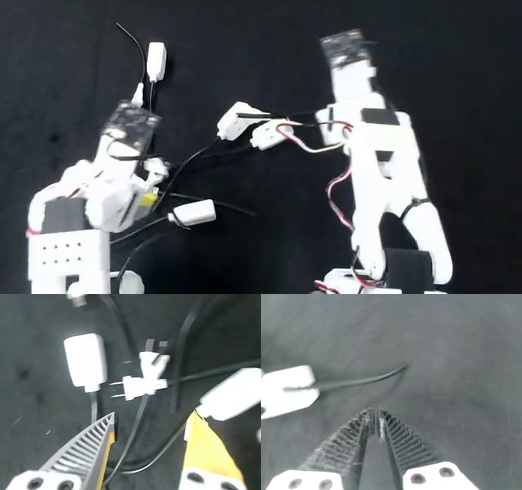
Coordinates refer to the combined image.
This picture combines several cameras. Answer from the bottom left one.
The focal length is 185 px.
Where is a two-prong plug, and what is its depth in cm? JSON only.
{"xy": [138, 386], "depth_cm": 18.5}
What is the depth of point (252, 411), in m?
0.169
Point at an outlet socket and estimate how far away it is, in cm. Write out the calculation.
Position in the image: (86, 361)
Edges: (82, 334), (92, 392)
Size in the image = √((92 − 82)² + (392 − 334)²) = 59 px
Real size ≈ 5.9 cm
Depth = focal length × real size / size in the image = 185 × 5.9 / 59 = 18.5 cm
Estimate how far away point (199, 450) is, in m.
0.094
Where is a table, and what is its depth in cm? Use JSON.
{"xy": [33, 417], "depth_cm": 22.6}
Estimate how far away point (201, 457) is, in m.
0.089
